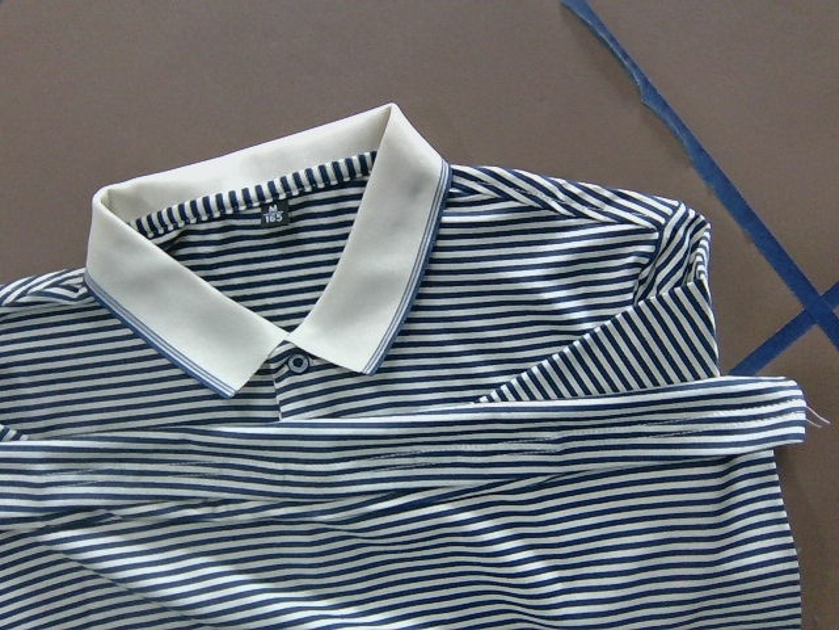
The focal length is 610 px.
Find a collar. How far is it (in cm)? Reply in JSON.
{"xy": [216, 340], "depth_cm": 31.0}
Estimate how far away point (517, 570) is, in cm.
31.5
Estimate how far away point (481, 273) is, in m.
0.310
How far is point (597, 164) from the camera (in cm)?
30.9
